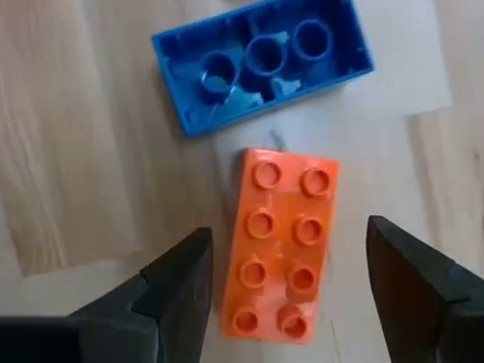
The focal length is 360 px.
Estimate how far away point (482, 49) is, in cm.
14.4
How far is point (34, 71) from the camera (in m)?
0.126
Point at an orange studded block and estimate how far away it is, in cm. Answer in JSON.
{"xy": [288, 190], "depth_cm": 10.7}
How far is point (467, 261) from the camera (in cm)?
14.7
